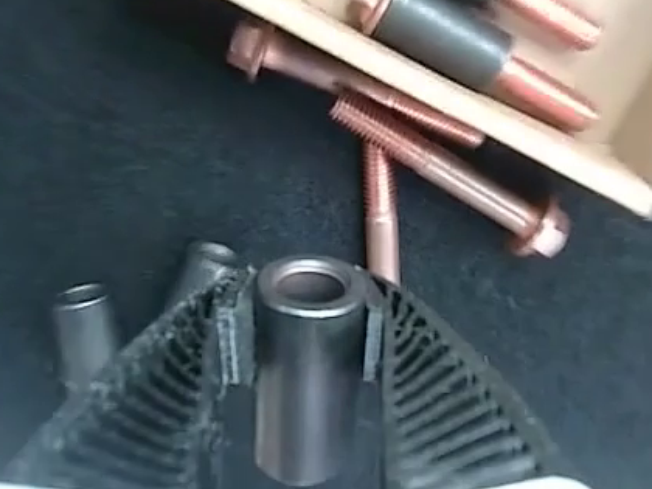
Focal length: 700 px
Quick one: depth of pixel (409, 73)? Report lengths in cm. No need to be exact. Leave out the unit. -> 16
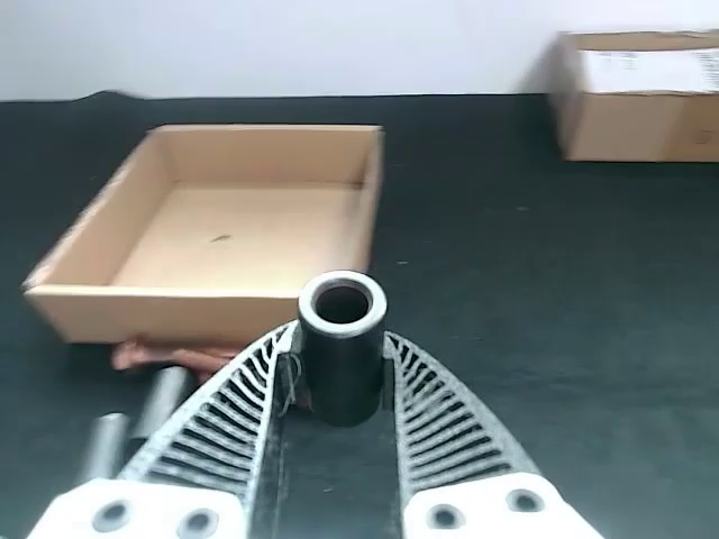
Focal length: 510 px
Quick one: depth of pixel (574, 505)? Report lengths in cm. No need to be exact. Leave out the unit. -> 20
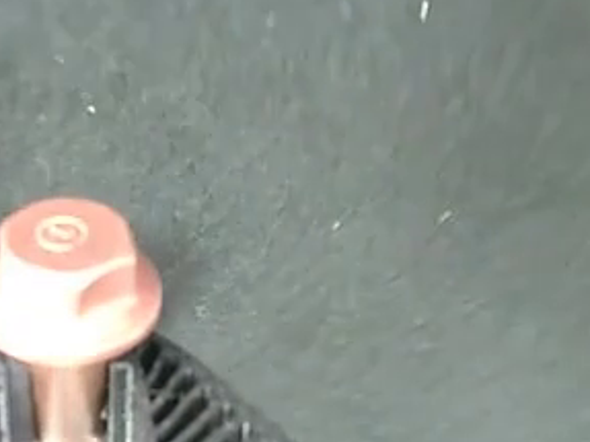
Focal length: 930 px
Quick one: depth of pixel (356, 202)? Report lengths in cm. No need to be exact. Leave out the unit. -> 18
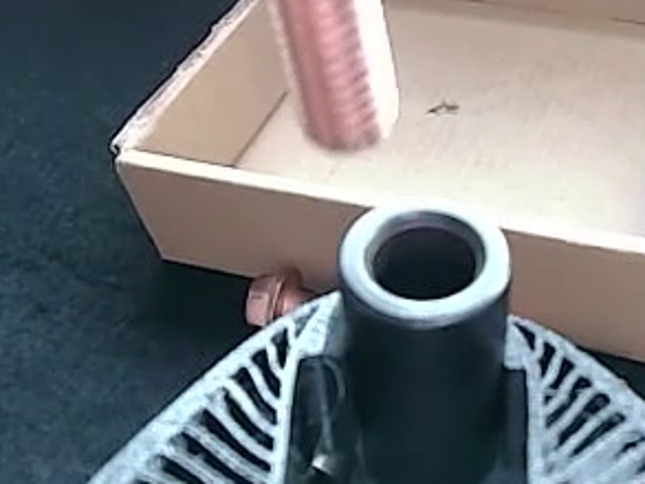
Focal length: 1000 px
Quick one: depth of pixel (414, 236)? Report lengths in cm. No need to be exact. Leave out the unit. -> 12
